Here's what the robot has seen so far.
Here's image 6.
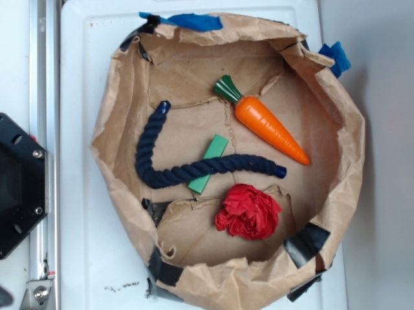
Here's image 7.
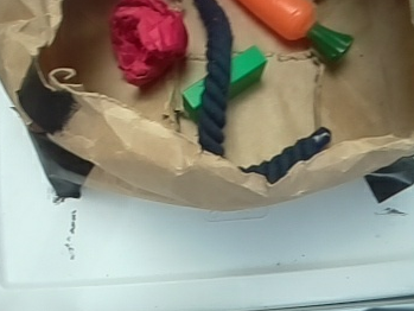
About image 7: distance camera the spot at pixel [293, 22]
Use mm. 289 millimeters
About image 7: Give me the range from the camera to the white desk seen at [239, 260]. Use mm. 278 millimeters
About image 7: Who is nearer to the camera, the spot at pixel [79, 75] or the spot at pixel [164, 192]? The spot at pixel [164, 192]
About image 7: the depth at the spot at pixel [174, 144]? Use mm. 165 millimeters
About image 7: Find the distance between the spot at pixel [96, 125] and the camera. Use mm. 173 millimeters
